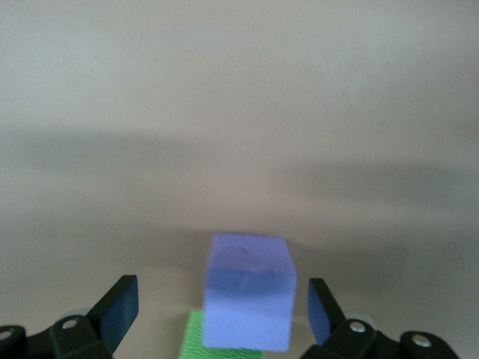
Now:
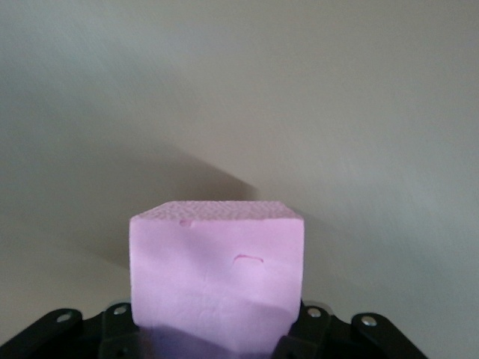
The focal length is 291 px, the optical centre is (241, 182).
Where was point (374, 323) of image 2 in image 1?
on the gripper
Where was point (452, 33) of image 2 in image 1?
out of view
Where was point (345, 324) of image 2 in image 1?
on the gripper
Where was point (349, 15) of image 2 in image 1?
out of view
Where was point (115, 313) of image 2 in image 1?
on the gripper
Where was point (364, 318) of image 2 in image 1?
on the gripper
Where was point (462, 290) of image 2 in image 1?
out of view
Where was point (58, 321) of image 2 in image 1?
on the gripper
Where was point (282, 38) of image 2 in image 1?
out of view
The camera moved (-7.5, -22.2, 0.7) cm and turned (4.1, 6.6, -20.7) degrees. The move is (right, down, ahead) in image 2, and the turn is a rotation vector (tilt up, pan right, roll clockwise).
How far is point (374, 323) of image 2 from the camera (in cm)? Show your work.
Same point in image 1: it moves with the camera, so can't triangulate
Depth ≈ 10.5 cm
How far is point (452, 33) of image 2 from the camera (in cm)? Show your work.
Same point in image 1: out of view, so can't triangulate
Depth ≈ 17.0 cm
